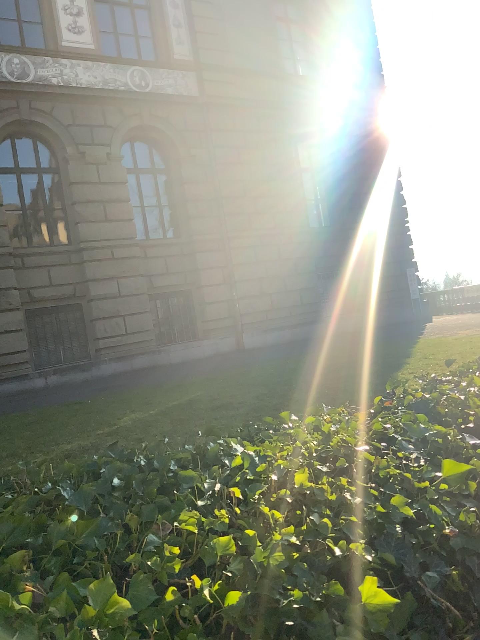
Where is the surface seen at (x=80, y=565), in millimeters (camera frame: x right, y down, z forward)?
(-248, 393, 829)

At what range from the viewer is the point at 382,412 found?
1544 millimetres

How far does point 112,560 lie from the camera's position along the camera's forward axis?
843 millimetres

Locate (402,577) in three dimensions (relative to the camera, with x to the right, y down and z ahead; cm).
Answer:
(26, 42, 85)

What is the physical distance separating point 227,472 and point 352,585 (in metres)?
0.34

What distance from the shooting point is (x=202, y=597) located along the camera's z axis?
2.54 feet

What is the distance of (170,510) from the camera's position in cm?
95

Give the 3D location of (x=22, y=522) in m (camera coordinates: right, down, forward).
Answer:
(-0.38, 0.37, 0.94)

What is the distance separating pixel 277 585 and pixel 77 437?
4255mm

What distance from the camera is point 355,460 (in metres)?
1.17

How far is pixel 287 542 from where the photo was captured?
87 centimetres

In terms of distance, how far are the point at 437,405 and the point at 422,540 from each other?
0.69m

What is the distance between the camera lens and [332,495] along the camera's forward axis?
3.34ft

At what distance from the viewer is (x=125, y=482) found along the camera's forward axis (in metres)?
1.04

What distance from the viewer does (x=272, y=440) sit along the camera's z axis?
1.28 meters

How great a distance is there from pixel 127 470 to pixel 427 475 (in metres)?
0.62
